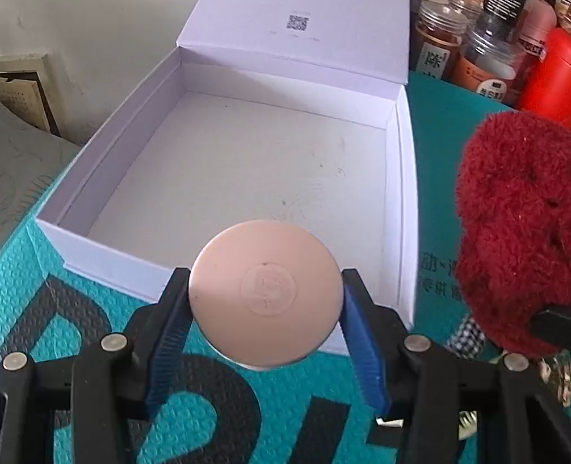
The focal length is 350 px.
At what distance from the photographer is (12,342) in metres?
0.188

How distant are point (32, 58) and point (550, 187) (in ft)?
2.963

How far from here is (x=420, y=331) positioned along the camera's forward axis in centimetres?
22.7

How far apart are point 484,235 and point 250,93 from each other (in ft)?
0.902

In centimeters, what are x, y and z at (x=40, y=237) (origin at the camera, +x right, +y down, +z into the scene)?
(-20.0, 1.1, 24.0)

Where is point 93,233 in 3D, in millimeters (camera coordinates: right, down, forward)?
(-148, 5, 247)

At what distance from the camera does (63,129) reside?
2.539 feet

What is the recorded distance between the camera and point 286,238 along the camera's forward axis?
0.394 feet

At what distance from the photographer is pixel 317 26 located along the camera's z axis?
0.987 feet

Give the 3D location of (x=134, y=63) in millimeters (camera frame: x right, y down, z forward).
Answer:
(-302, -332, 605)

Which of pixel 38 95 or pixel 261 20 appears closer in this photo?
pixel 261 20

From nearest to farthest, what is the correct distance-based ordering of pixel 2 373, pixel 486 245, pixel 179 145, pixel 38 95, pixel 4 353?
pixel 2 373
pixel 486 245
pixel 4 353
pixel 179 145
pixel 38 95

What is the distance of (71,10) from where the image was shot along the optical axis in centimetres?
49.8

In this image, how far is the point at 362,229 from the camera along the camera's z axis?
273 mm

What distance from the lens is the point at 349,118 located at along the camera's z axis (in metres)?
0.336

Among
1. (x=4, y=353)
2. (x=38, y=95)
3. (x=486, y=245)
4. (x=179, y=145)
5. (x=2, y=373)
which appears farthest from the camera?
(x=38, y=95)

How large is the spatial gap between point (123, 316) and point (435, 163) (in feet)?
0.973

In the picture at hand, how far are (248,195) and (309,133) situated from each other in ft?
0.306

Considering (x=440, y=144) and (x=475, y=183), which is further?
(x=440, y=144)

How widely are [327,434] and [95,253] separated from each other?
17.6 cm

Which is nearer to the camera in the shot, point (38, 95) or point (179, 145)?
point (179, 145)

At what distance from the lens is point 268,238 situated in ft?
0.394

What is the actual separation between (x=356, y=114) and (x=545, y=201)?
24.3 centimetres
